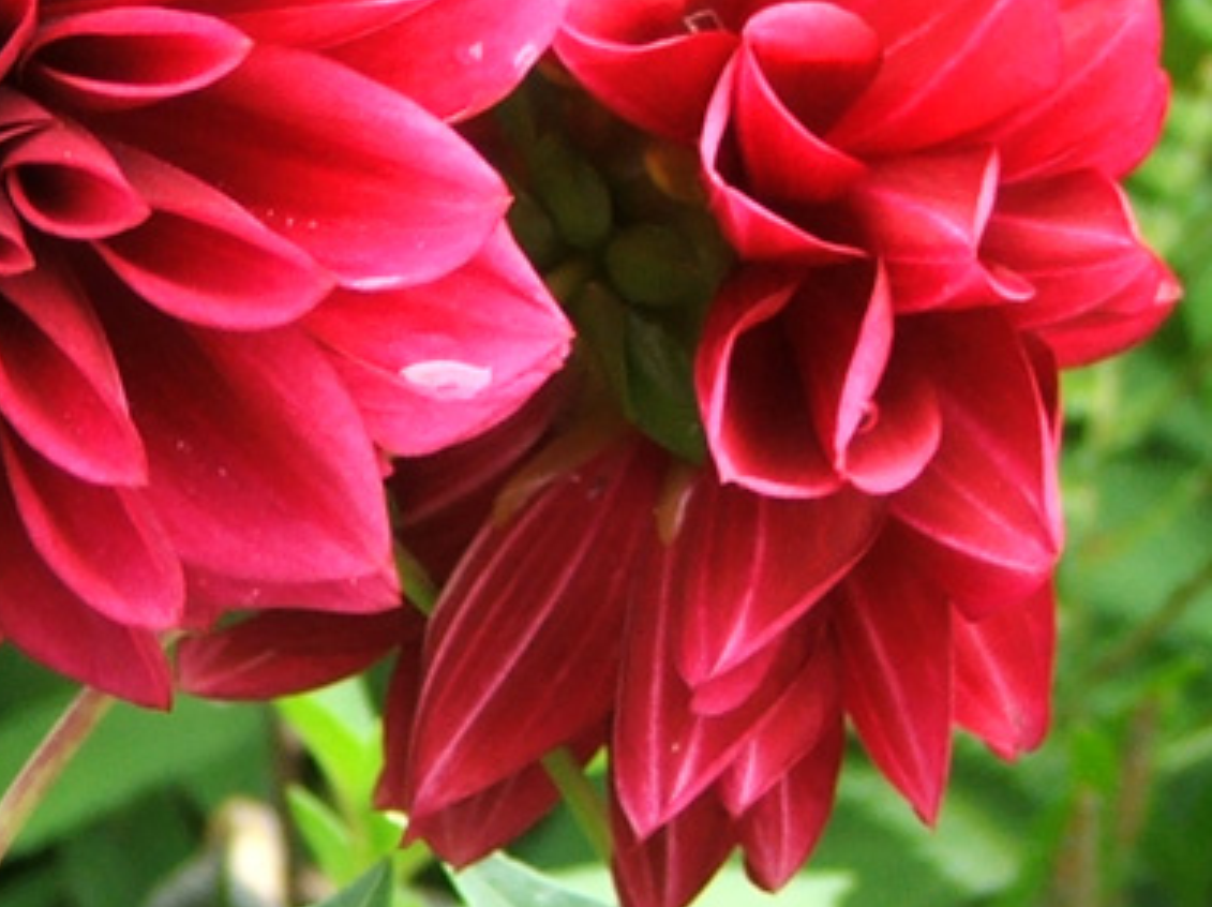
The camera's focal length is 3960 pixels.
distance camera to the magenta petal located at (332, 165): 33.0cm
